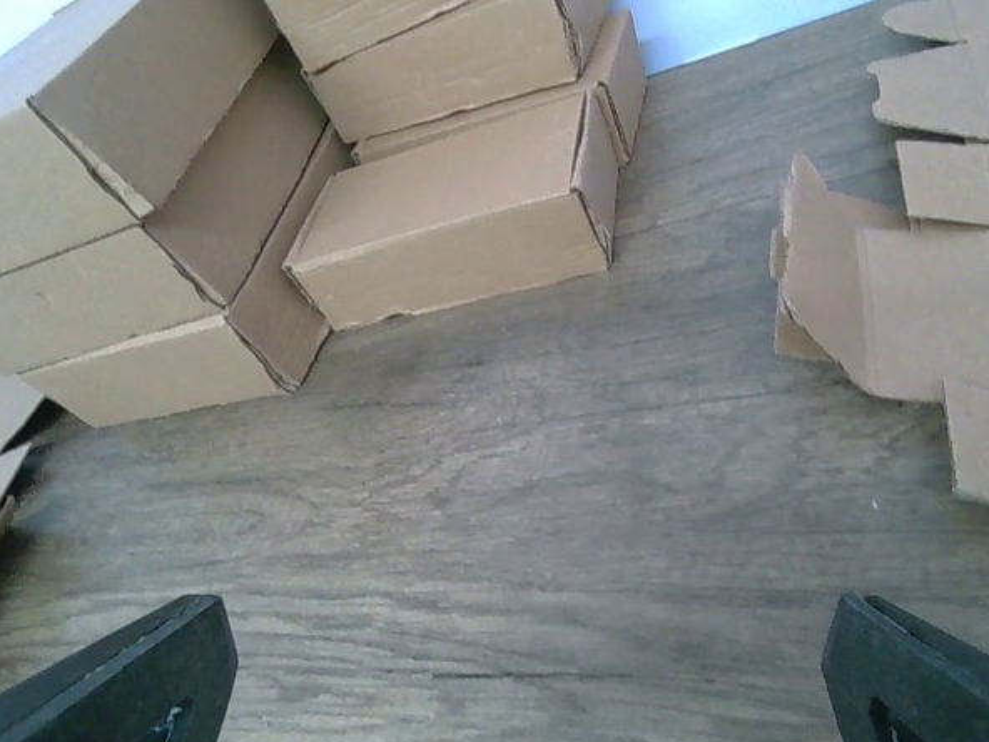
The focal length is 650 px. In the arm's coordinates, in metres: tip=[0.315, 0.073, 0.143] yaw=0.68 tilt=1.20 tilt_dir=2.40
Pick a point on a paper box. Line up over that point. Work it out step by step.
Paper box: pixel (923, 301)
Spot straight below the gripper: below the picture
Gap right in the picture: about 0.112 m
Gap up in the picture: about 0.148 m
Picture right, in the arm's axes = (cos(yaw), sin(yaw)) = (cos(0.68), sin(0.68)) = (0.778, 0.629)
Picture up, in the arm's axes = (-sin(yaw), cos(yaw)) = (-0.629, 0.778)
Move = gap right * picture right + gap up * picture up = 0.112 * (0.778, 0.629) + 0.148 * (-0.629, 0.778) = (-0.006, 0.186) m
Target = tip + move = (0.315, 0.073) + (-0.006, 0.186) = (0.309, 0.259) m
Distance to move = sqrt((-0.006)^2 + 0.186^2) = 0.186 m
Lined up before moving (within 0.02 m)? 0.186 >= 0.02, so no
